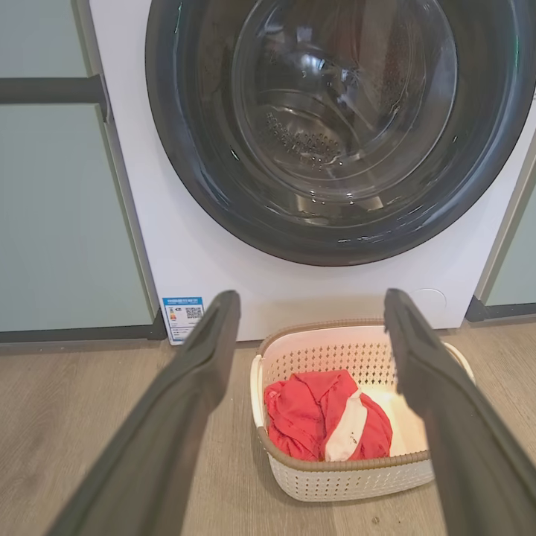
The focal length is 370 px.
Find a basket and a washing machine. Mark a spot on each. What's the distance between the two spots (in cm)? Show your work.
Basket: at (346, 345), depth ≈ 62.8 cm
Washing machine: at (327, 117), depth ≈ 52.4 cm
Offset across the image ≈ 35.0 cm
Depth offset = 62.8 − 52.4 = 10.4 cm
Distance = √(offset across the image² + depth offset²) = √(35.0² + 10.4²) = 36.5 cm
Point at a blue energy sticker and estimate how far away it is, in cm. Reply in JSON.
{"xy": [181, 307], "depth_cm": 65.9}
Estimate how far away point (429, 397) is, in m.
0.078
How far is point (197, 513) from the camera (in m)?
0.500
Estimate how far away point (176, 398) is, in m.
0.072
